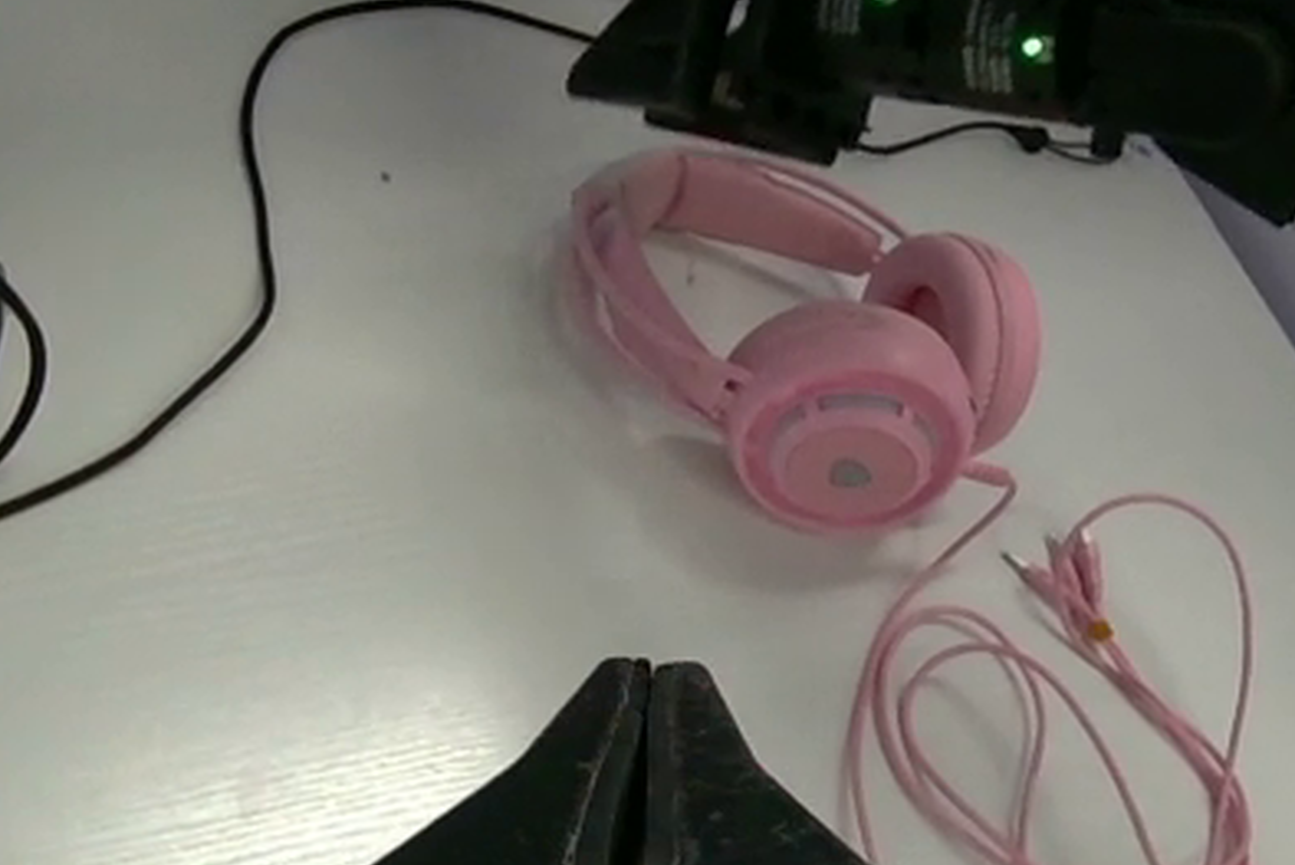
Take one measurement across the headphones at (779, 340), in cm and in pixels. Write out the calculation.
Real size ≈ 20.5 cm
Edges: (568, 255), (1007, 432)
Apparent size = sqrt((1007 - 568)^2 + (432 - 255)^2) = 473 px
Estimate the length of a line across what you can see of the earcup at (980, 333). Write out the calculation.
Real size ≈ 8.9 cm
Edges: (910, 240), (1031, 400)
Apparent size = sqrt((1031 - 910)^2 + (400 - 240)^2) = 201 px
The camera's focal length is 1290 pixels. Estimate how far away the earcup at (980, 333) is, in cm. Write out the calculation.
Distance from the camera = focal length * real size / apparent size = 1290 * 8.9 / 201 = 57.1 cm
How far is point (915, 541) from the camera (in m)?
0.598
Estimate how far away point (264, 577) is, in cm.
44.6
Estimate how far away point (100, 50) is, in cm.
52.4
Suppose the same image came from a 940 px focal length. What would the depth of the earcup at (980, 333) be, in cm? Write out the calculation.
Distance from the camera = focal length * real size / apparent size = 940 * 8.9 / 201 = 41.6 cm
